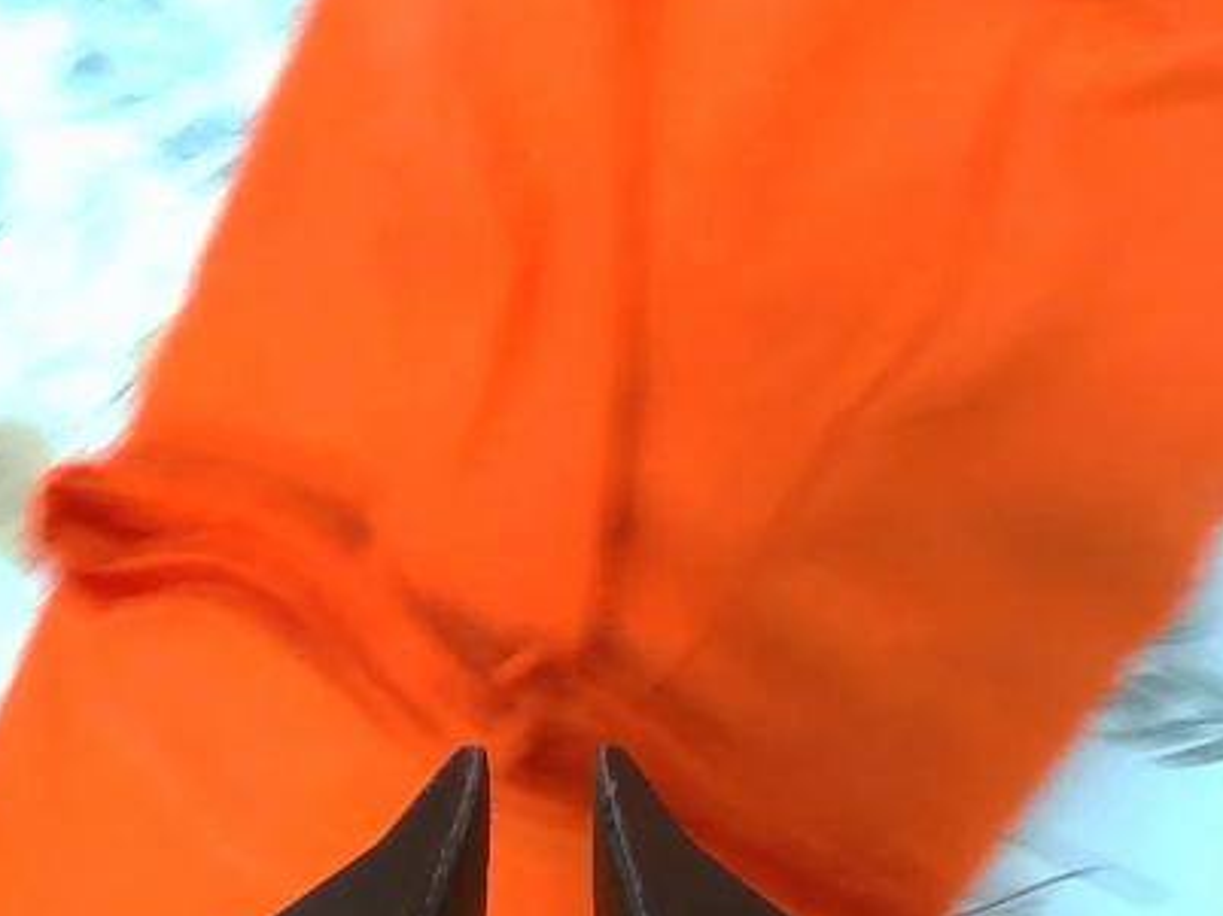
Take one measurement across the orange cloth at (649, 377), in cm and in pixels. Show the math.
True size ≈ 19.8 cm
Endpoints: (266, 119), (1106, 685)
Size in the image = √((1106 − 266)² + (685 − 119)²) = 1013 px
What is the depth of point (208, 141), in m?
0.260
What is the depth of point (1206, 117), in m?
0.184
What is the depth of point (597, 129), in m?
0.217
